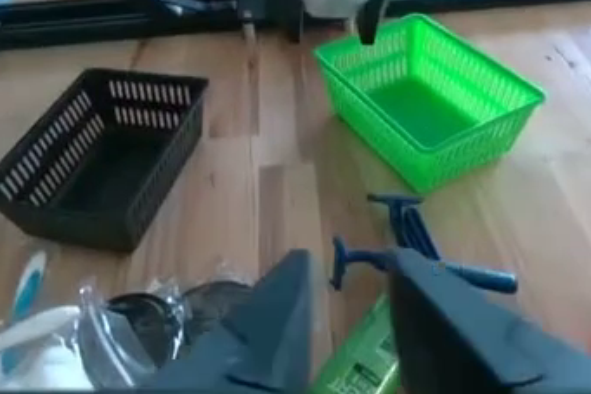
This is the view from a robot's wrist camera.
Should the camera pan left to bring the black bin at <78, 186> to the centre of the shot?
yes
If the green bin at <437, 105> had to be moved to sit on the centre marker, should it go left or right?
left
Which direction, left or right, would you tug the green bin at <437, 105> to get it nearer the middle of the image?
left
